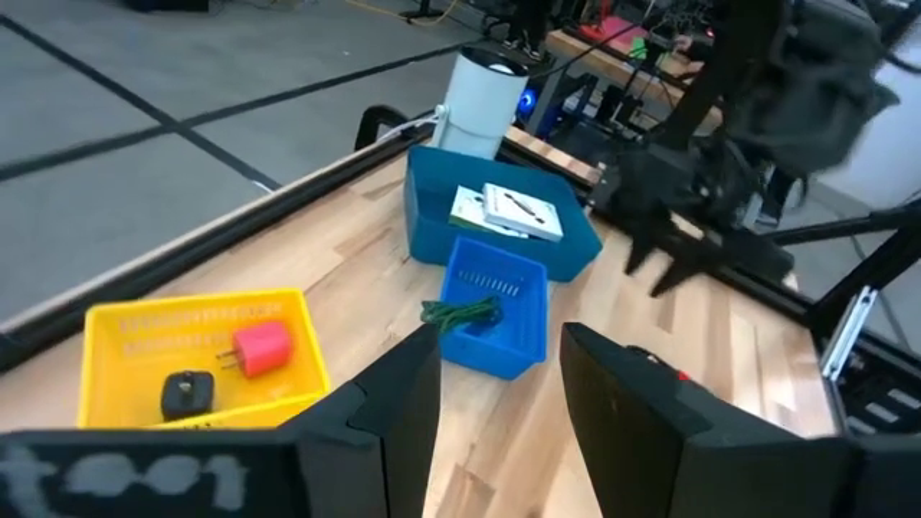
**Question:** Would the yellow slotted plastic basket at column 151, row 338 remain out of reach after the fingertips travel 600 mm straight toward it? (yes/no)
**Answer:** No

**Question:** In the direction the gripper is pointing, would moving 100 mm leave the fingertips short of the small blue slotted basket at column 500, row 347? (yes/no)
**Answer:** Yes

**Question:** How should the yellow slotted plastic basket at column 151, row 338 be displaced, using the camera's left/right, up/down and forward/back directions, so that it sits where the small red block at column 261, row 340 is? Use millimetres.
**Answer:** right 81, down 4 and forward 16

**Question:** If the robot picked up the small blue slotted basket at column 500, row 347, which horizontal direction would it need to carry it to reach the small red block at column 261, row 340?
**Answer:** left

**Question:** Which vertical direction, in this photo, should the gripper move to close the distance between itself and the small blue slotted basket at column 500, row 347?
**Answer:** down

